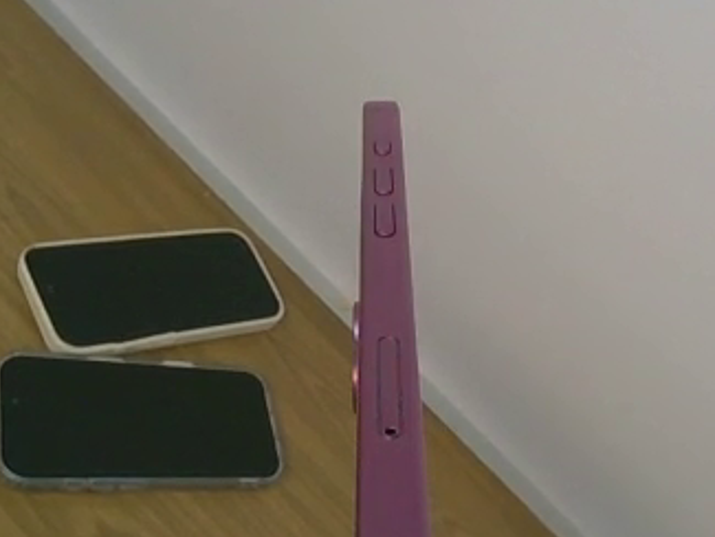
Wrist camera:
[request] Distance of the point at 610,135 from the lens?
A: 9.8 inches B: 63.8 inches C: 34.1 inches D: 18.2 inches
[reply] D: 18.2 inches
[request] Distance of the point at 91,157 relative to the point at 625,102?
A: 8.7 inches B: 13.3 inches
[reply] B: 13.3 inches
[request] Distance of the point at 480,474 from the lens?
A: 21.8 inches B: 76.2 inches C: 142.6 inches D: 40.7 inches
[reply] A: 21.8 inches
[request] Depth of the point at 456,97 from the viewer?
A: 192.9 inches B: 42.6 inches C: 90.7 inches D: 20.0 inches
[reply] D: 20.0 inches
